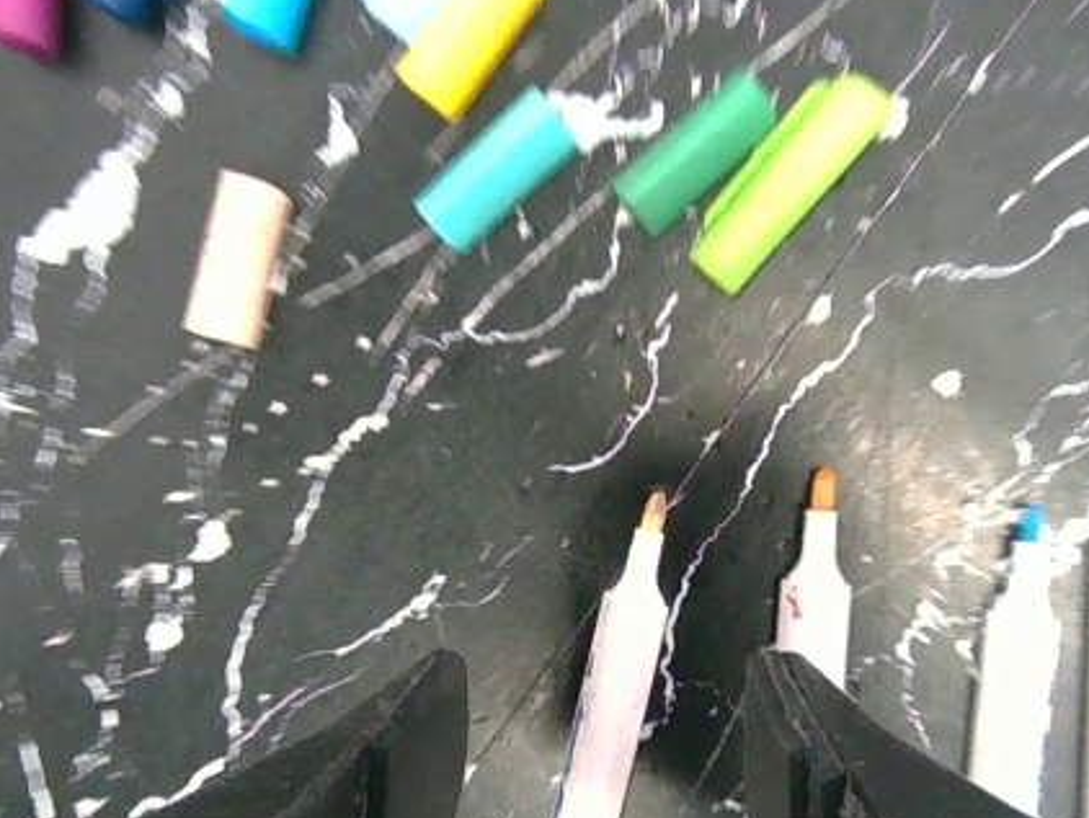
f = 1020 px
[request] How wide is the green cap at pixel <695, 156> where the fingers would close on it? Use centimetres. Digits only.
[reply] 1.1
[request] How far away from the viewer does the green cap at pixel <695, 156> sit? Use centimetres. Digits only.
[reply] 17.6
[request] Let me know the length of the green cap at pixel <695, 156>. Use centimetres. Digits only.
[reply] 3.1
